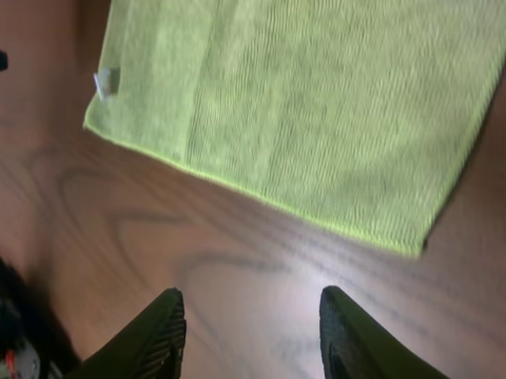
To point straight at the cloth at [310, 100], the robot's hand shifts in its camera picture up.
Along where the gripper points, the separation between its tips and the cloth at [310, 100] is 4.7 inches.
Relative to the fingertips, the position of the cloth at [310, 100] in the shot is higher.
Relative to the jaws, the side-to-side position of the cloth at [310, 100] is 1.3 inches to the right.
